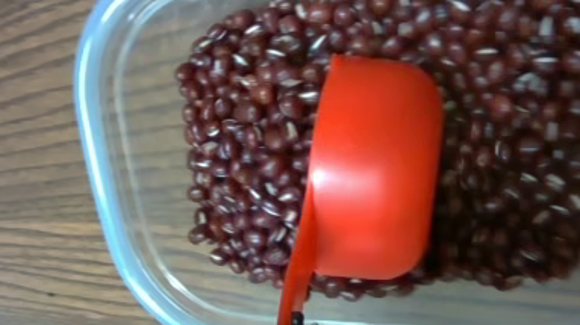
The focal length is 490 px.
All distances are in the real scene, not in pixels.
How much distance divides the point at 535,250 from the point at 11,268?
26.8cm

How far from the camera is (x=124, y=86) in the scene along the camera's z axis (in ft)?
0.74

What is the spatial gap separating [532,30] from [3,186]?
25.9 centimetres

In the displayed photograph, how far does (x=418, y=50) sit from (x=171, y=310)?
0.17 m

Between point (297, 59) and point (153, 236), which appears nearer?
point (297, 59)

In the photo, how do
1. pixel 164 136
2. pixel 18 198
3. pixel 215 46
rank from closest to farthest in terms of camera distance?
1. pixel 215 46
2. pixel 164 136
3. pixel 18 198

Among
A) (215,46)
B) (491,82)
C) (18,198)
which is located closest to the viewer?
(491,82)

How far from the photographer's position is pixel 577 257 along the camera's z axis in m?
0.14

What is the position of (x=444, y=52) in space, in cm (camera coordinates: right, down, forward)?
(4.4, -3.1, 14.2)

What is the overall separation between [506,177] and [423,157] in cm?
3.3

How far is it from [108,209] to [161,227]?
0.09 metres

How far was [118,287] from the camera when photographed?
251mm

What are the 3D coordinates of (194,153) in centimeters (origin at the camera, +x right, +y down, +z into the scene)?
(-3.3, -0.3, 17.3)

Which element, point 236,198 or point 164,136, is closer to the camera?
point 236,198

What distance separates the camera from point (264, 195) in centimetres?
16.1

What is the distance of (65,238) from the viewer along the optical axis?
257mm

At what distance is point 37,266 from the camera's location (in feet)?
0.88

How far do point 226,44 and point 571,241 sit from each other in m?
0.12

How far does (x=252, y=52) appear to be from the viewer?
16.0cm

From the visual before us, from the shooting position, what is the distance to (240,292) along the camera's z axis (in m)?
0.23

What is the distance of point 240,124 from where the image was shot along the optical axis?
0.16m

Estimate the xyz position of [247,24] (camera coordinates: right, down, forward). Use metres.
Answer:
(-0.013, -0.044, 0.160)

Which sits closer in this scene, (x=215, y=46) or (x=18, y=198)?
(x=215, y=46)
